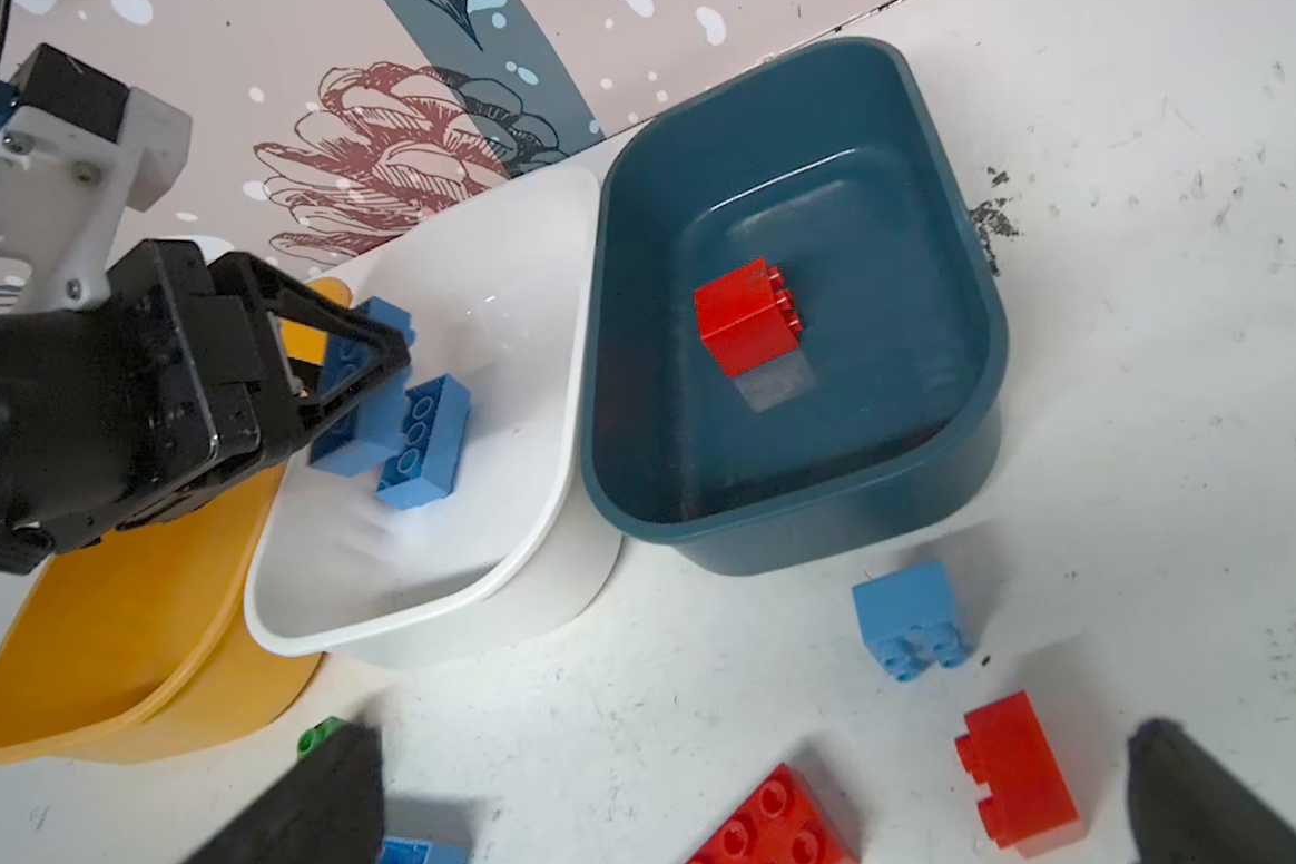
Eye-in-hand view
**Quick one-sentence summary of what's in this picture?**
A black robot gripper at the left holds a blue toy brick over a white bin, between a yellow bin and a dark teal one, with more red, blue and green toy bricks on a scuffed white surface.

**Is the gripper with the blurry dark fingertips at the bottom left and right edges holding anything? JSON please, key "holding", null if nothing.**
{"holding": null}

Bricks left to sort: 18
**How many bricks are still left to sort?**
There are 18 bricks left to sort.

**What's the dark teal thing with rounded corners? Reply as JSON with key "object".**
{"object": "open plastic bin"}

**How wide is the short red brick seen at (1022, 788), for grasping purposes? Give it in m. No need to be exact.**
0.02 m

